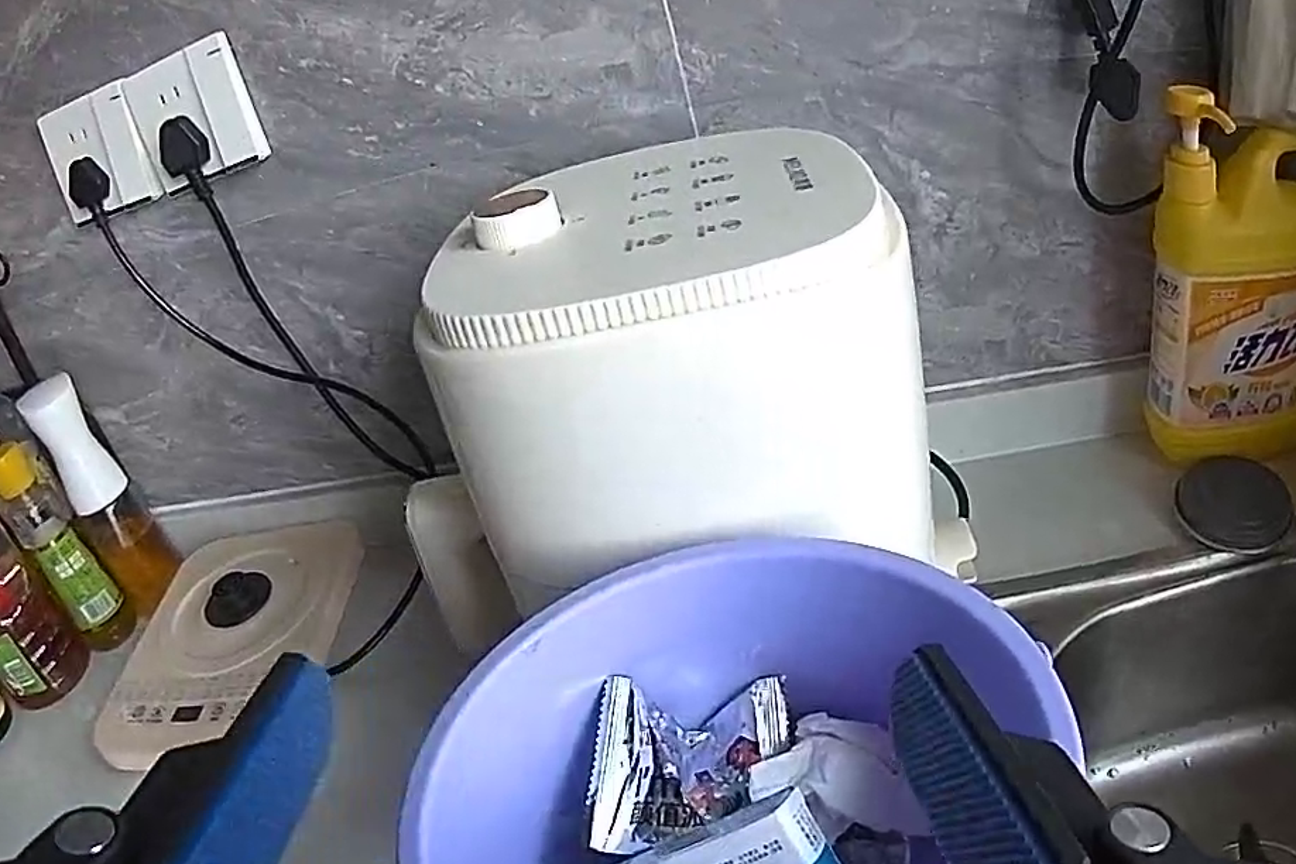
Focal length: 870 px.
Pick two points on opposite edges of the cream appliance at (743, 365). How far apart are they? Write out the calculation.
Actual span ≈ 18.3 cm
Edge pixels: (442, 417), (917, 336)
Apparent span = √((917 - 442)² + (417 - 336)²) = 482 px
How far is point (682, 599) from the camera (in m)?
0.305
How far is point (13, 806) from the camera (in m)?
0.477
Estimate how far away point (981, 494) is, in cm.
52.5
